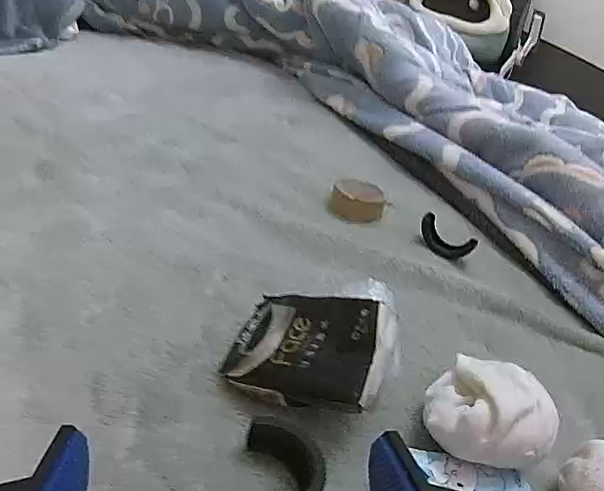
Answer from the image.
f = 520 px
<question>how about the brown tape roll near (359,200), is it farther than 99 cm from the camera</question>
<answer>no</answer>
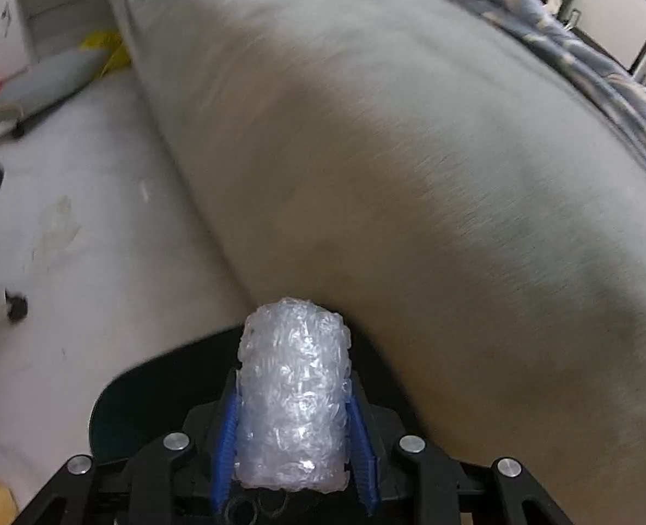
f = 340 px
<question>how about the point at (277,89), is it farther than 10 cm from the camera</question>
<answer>yes</answer>
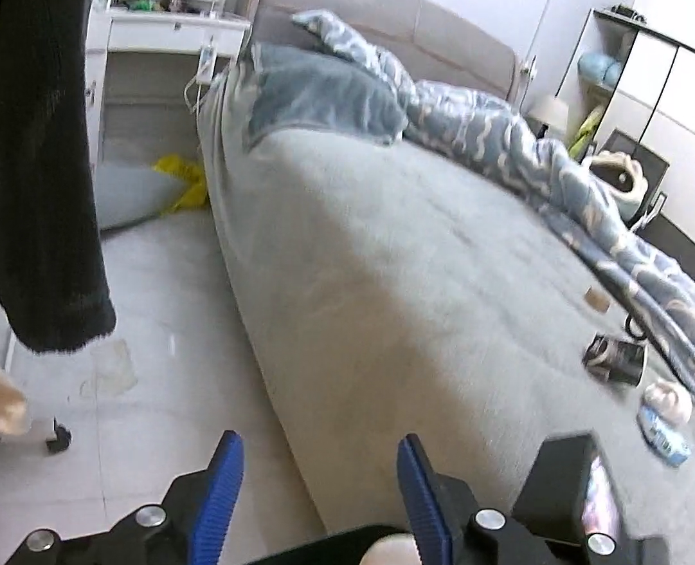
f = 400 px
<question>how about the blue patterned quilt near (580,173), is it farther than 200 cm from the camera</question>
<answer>no</answer>
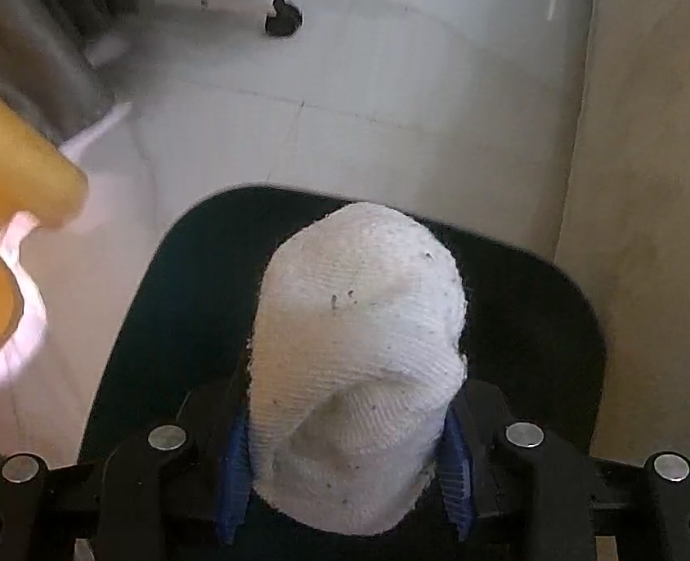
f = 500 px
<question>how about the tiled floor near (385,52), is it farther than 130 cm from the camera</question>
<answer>no</answer>
